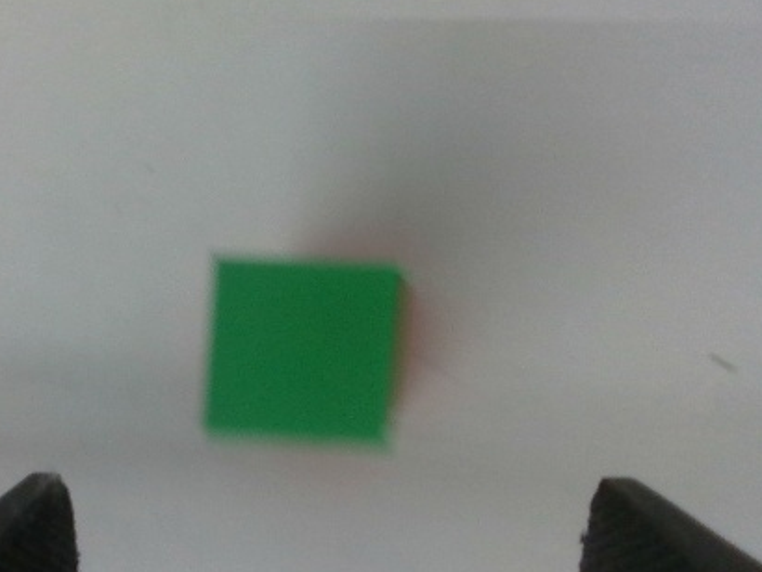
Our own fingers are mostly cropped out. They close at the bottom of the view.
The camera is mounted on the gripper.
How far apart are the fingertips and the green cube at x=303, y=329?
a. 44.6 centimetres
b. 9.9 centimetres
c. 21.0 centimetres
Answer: b.
